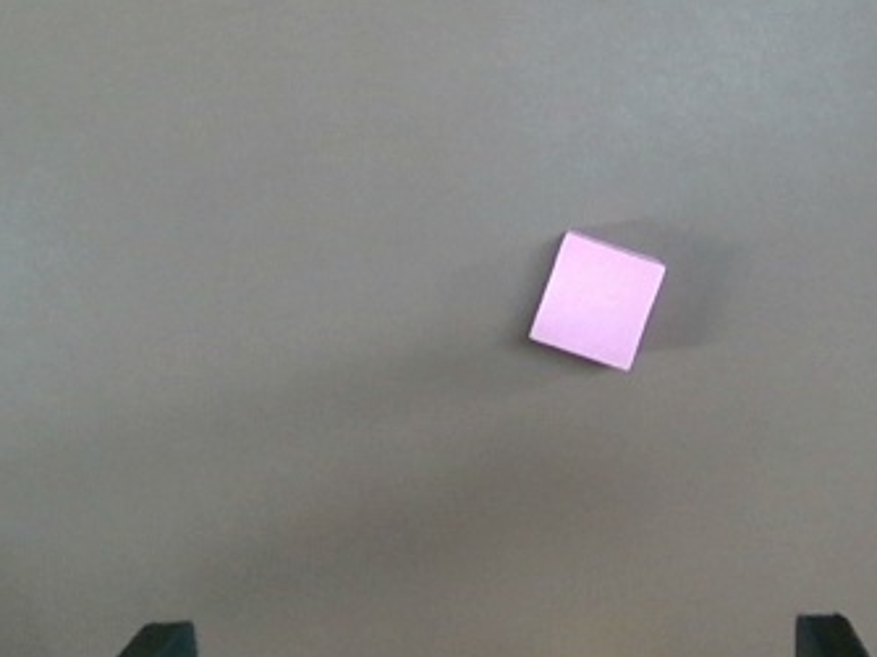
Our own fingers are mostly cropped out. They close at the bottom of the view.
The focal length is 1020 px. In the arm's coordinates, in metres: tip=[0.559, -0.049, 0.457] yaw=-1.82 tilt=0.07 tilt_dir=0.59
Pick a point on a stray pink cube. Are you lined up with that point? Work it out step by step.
Stray pink cube: pixel (600, 302)
Spot straight below the gripper: (576, 320)
Offset right in the image ≈ 0.014 m
Offset up in the image ≈ 0.010 m
Image right, in the arm's axes = (cos(yaw), sin(yaw)) = (cos(-1.82), sin(-1.82)) = (-0.247, -0.969)
Image up, in the arm's axes = (-sin(yaw), cos(yaw)) = (0.969, -0.247)
Move = offset right × image right + offset up × image up = 0.014 × (-0.247, -0.969) + 0.010 × (0.969, -0.247) = (0.006, -0.016) m
Target = tip + move = (0.559, -0.049) + (0.006, -0.016) = (0.565, -0.065) m
Length of the move = √(0.006² + (-0.016)²) = 0.017 m
Lined up (within 0.02 m)? 0.017 < 0.02, so yes
